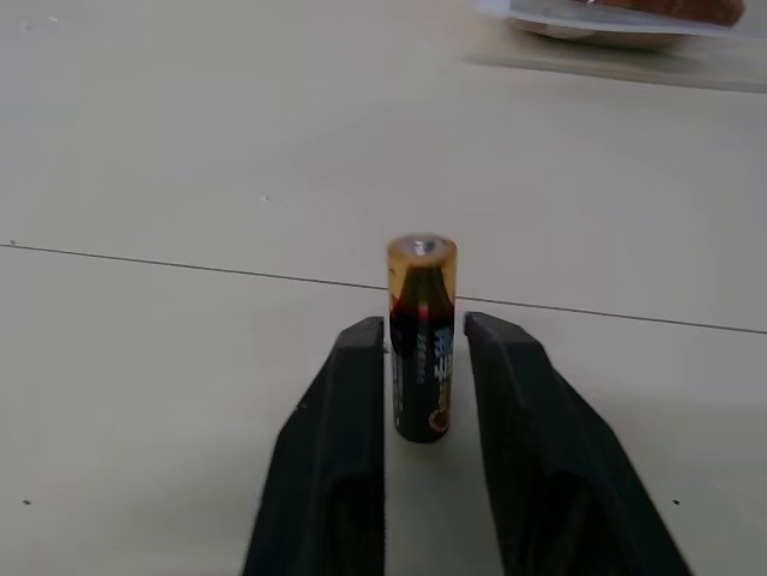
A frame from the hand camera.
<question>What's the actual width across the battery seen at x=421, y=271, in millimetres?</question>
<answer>12</answer>
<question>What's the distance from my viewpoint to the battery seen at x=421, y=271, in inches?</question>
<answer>3.3</answer>
